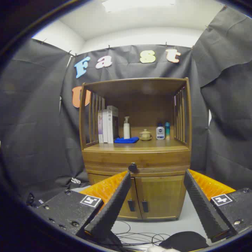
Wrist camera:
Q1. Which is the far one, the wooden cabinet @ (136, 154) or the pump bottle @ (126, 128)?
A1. The pump bottle

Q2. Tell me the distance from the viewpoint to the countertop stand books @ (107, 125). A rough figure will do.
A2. 29 in

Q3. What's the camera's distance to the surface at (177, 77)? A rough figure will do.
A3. 42 in

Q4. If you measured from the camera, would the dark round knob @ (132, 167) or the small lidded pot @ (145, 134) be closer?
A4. The dark round knob

